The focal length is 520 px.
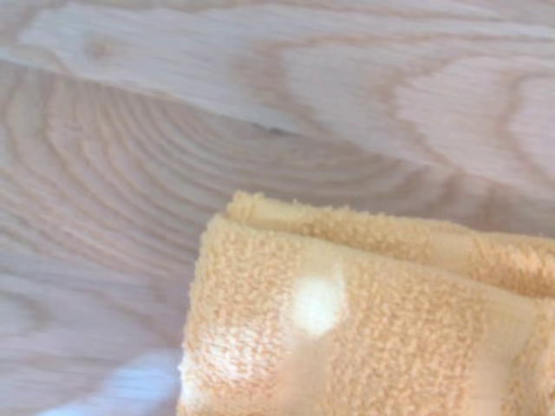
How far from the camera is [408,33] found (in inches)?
6.43

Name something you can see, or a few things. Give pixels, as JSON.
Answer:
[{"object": "cloth", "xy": [348, 321]}]

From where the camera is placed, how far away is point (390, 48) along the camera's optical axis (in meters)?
0.16

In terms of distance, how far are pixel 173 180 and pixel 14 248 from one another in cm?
4.8

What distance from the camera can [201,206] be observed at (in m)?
0.15

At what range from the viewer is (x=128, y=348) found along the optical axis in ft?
0.50

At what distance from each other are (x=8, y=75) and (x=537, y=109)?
6.33 inches

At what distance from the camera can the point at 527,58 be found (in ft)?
0.55

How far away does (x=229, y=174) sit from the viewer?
6.14 inches

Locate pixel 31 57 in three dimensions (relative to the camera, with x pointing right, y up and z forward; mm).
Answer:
(-73, 44, 151)

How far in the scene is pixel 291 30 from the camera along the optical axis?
0.16 m

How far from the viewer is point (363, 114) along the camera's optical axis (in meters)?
0.16

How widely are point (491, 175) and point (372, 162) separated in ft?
0.13

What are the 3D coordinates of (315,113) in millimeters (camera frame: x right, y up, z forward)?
(9, 30, 159)

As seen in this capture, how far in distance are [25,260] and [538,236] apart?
155 millimetres
